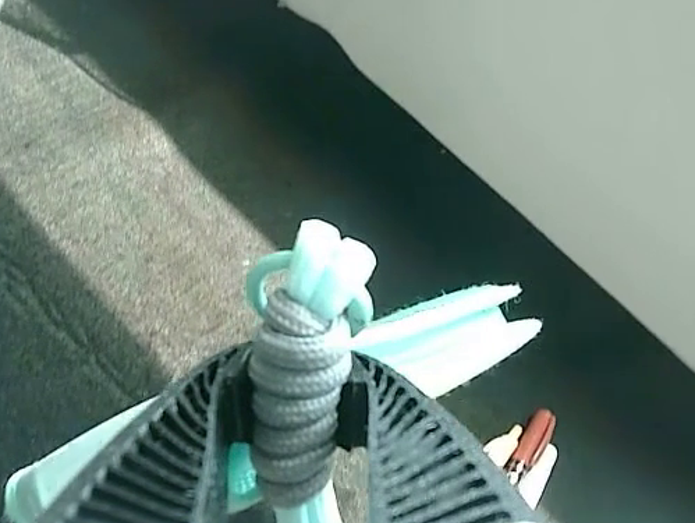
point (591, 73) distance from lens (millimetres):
391
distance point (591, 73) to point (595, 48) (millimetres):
16
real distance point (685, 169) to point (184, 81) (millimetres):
322
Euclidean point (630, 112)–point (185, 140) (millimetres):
276
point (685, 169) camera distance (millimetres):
386
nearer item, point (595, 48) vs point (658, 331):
point (595, 48)
